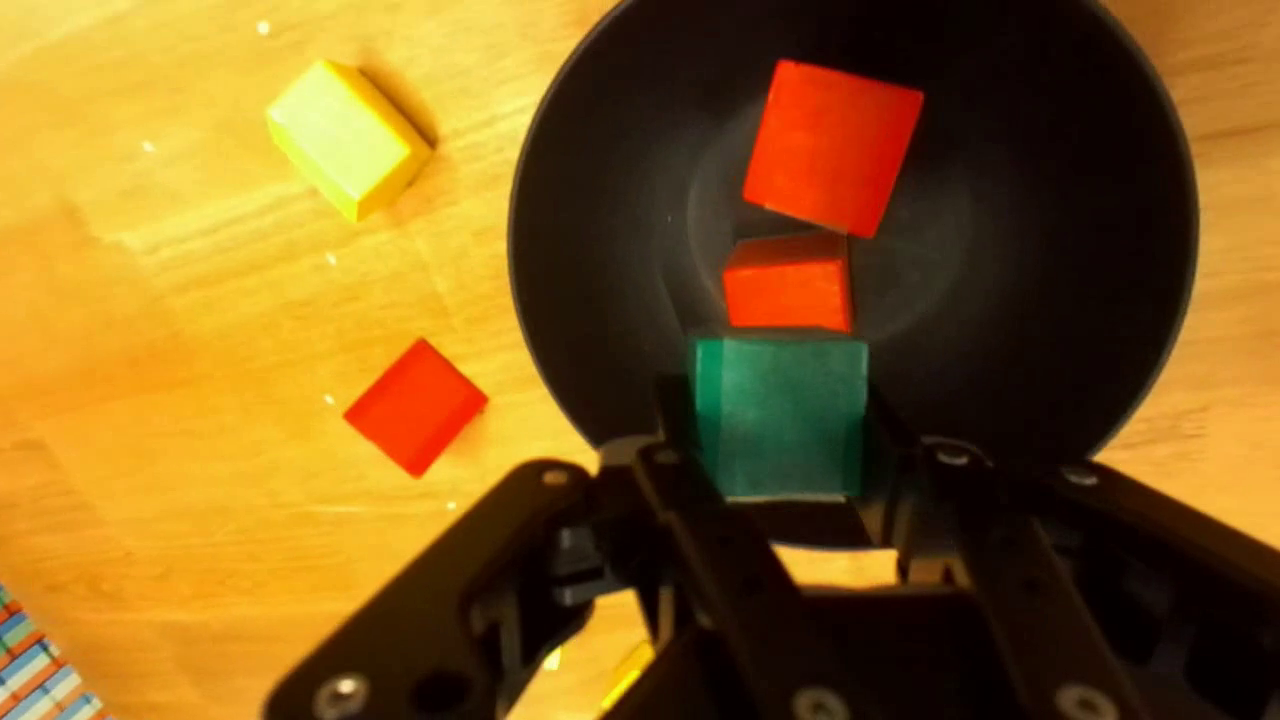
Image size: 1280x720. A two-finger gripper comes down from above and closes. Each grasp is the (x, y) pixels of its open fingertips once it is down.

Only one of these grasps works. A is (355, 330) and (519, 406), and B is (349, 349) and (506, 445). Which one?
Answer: B

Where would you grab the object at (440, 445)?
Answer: [[373, 345], [479, 451]]

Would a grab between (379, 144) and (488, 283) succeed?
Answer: No

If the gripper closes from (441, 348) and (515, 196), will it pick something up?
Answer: No

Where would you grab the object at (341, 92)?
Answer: [[310, 4], [423, 248]]

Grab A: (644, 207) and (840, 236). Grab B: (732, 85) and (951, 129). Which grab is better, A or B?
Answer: B

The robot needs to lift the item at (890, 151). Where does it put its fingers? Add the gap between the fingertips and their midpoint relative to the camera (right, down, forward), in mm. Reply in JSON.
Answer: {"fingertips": [[734, 106], [932, 157]], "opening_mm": 61, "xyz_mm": [57, -71, 224]}

